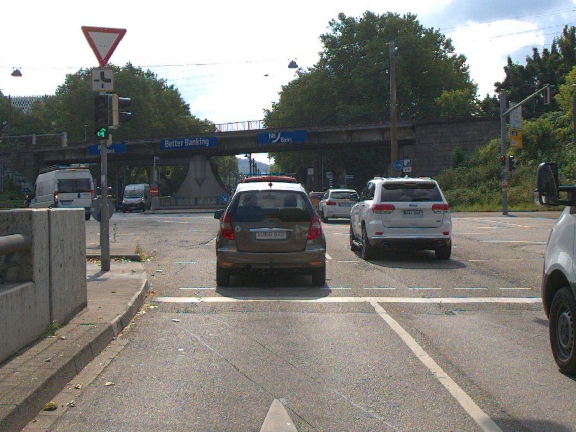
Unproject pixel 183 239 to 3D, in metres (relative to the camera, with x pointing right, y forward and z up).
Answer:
(-3.02, 23.77, -0.64)

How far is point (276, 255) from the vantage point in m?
13.0

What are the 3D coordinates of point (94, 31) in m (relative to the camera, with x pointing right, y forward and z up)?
(-3.81, 16.07, 3.48)

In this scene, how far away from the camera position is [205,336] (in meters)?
8.12

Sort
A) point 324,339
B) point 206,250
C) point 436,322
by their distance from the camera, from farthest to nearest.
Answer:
point 206,250, point 436,322, point 324,339

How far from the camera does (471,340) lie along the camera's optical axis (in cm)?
798

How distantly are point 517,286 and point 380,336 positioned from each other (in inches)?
189

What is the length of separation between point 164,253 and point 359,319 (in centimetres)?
1014

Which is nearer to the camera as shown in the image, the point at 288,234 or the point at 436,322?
the point at 436,322

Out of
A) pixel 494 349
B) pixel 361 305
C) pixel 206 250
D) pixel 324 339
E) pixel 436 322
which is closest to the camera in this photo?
pixel 494 349

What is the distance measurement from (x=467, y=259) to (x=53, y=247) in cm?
1069

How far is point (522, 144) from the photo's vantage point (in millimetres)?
54778

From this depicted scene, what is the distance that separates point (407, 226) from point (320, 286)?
241 inches

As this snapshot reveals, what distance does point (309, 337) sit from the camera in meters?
8.22

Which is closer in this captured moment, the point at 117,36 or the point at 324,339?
the point at 324,339

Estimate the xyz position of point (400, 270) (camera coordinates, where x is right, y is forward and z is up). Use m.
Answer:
(1.99, 14.56, -0.92)

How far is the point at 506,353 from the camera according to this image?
749 cm

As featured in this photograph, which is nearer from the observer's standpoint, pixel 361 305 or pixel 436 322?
pixel 436 322

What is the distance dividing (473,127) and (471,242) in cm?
4054

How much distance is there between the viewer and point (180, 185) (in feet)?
251

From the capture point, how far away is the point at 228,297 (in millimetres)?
11106

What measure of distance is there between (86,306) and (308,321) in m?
2.39

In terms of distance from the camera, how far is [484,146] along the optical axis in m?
55.4
